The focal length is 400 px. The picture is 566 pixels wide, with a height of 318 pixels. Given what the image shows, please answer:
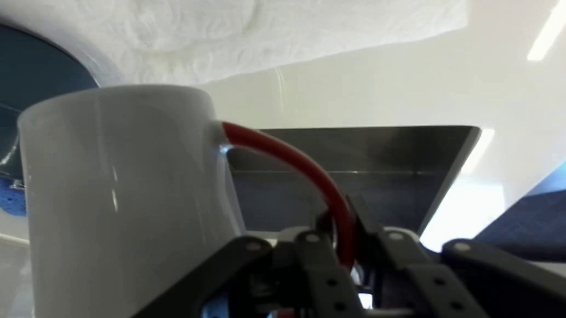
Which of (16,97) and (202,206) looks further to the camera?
(16,97)

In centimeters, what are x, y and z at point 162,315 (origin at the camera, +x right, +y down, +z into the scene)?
(-2.8, 3.6, 9.0)

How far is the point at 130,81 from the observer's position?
30.2 centimetres

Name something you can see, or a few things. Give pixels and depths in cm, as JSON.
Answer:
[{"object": "white cup", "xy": [126, 215], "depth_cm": 12.0}]

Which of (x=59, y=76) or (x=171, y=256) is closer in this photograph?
(x=171, y=256)

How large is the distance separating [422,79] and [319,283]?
8.36 inches

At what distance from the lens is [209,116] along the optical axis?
14.8 cm

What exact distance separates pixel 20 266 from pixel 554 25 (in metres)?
0.58

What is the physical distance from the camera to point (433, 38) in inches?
9.22

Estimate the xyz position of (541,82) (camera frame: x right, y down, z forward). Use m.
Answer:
(0.166, -0.049, 0.268)

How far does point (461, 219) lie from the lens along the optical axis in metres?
0.58

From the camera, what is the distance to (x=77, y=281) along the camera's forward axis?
117 mm

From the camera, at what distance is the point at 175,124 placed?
0.437 feet

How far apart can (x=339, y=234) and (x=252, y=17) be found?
0.461 feet

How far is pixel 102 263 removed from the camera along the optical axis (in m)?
0.12

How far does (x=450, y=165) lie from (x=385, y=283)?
0.32 metres

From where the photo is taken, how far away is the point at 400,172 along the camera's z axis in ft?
1.43

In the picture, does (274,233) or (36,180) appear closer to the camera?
(36,180)
